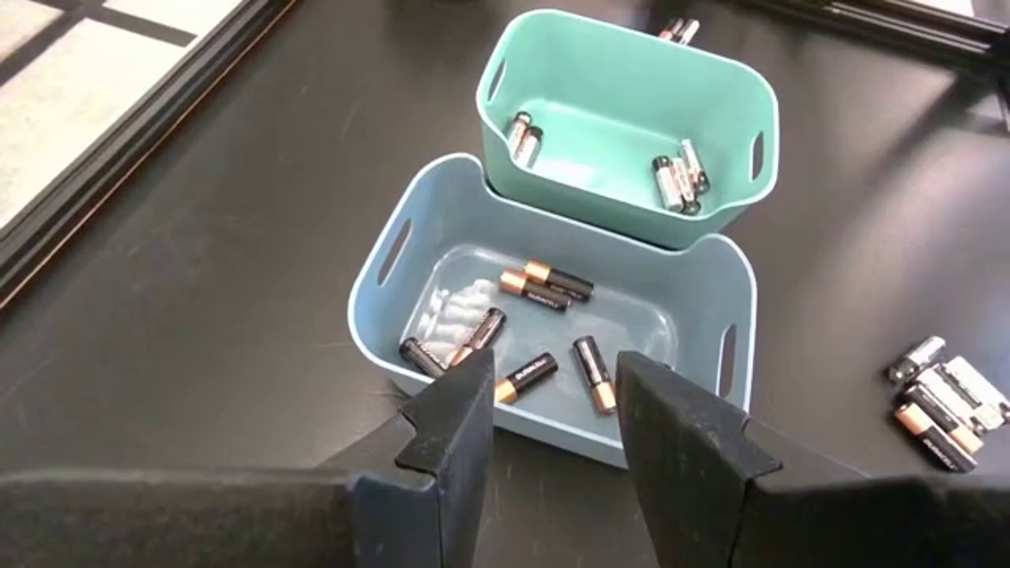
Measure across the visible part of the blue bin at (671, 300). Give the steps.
Actual size ≈ 20.4 cm
Edges: (370, 255), (750, 377)
Size in the image = √((750 - 370)² + (377 - 255)²) = 399 px
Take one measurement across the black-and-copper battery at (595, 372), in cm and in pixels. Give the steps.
Actual size ≈ 4.8 cm
Edges: (582, 339), (611, 412)
Size in the image = √((611 - 582)² + (412 - 339)²) = 79 px
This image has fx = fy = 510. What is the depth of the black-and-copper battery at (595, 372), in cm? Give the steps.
Distance = focal length × actual size / size in the image = 510 × 4.8 / 79 = 31.0 cm
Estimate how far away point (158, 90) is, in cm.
39.2
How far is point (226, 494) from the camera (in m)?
0.04
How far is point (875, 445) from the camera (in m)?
0.33
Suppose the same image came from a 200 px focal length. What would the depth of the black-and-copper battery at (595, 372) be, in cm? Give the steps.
Distance = focal length × actual size / size in the image = 200 × 4.8 / 79 = 12.2 cm
